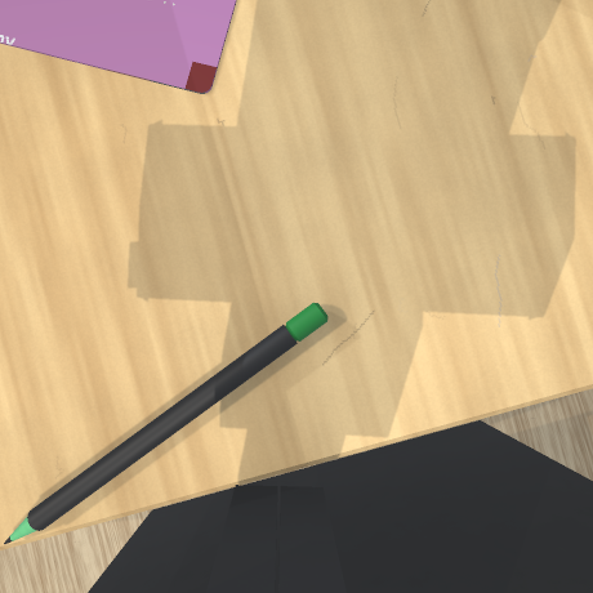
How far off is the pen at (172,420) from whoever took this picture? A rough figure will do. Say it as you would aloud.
Eleven centimetres.
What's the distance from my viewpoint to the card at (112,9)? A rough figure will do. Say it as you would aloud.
Thirteen centimetres.
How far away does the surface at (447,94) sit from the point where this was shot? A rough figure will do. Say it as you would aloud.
Twelve centimetres.
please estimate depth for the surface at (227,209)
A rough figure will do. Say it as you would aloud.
Twelve centimetres.
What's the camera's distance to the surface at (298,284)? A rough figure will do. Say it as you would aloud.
Twelve centimetres.
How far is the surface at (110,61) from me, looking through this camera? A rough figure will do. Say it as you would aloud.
Twelve centimetres.
